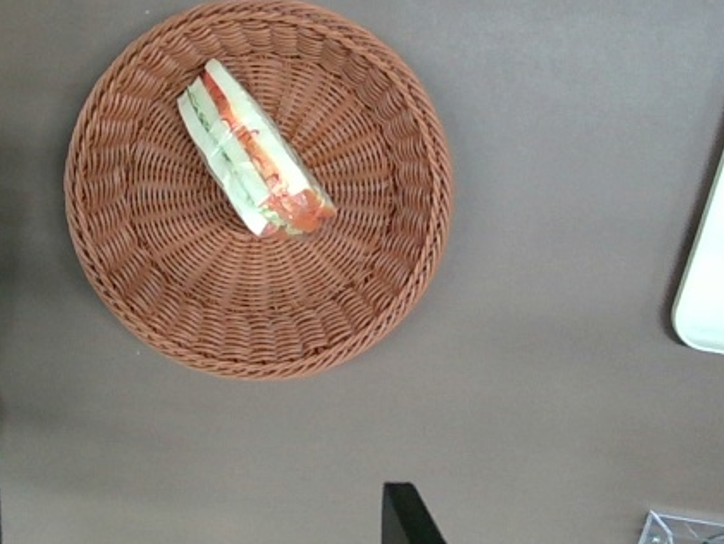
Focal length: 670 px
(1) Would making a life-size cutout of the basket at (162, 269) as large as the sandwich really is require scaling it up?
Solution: No.
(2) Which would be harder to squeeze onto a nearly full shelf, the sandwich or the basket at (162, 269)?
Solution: The basket.
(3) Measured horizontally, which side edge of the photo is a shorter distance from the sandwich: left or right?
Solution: Left.
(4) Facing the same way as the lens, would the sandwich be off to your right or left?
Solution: Left.
